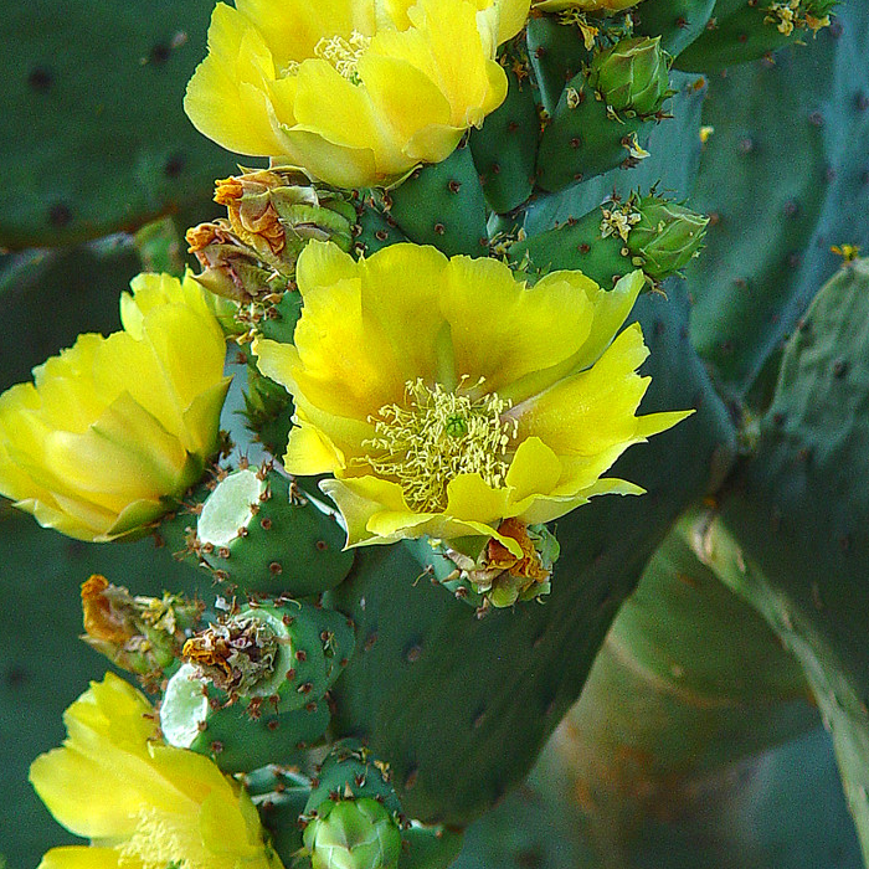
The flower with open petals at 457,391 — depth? 0.461 m
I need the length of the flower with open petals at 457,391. 0.083 m
